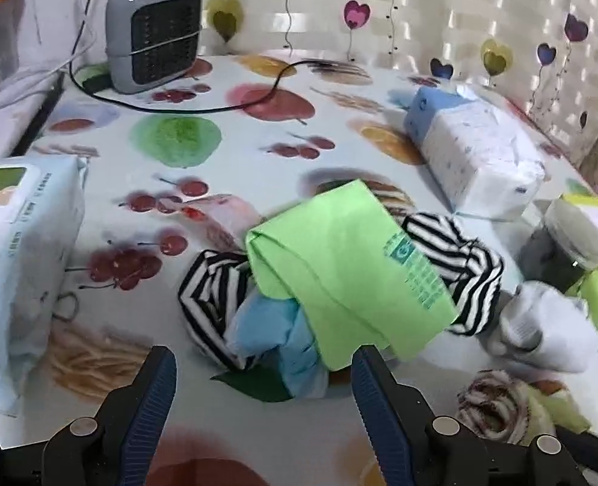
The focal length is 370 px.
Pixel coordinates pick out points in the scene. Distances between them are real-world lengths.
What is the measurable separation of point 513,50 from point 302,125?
0.52m

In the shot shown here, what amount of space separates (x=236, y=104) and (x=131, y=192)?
171 millimetres

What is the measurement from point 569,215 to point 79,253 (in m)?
0.38

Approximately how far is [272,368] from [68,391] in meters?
0.12

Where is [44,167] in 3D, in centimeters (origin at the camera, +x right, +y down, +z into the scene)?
(-15.5, -4.9, 18.7)

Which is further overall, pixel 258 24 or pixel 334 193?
pixel 258 24

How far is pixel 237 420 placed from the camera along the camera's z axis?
6.77 inches

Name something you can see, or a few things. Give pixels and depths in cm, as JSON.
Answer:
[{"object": "tissue pack", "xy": [473, 150], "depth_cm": 28.2}, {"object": "pale blue cloth", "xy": [269, 330], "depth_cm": 15.9}, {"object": "black-and-white striped garment", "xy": [461, 264], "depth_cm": 22.5}, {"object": "bright green cloth", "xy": [346, 270], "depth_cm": 18.6}, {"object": "white sock", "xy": [538, 330], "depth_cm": 18.9}, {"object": "grey heater", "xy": [154, 26], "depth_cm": 31.7}]

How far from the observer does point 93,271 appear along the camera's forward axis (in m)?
0.21

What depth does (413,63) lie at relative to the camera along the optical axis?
0.58 metres

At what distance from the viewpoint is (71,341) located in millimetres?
178

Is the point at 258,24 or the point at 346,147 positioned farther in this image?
the point at 258,24

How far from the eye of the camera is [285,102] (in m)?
0.40

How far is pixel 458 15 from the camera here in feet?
1.64

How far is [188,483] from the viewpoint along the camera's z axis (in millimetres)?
145

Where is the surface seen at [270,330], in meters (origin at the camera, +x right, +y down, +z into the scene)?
(-0.012, 0.038, 0.158)

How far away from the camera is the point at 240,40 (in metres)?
0.48

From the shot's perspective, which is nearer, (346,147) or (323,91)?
(346,147)
